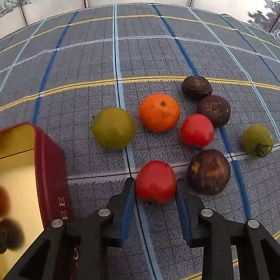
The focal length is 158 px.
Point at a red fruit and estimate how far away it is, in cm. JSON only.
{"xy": [155, 189], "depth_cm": 10.4}
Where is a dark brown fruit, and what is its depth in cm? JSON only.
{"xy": [209, 172], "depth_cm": 11.8}
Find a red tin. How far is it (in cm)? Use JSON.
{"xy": [49, 152], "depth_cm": 9.9}
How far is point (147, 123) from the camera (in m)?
0.14
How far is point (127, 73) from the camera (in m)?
0.18
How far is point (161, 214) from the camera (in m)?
0.12
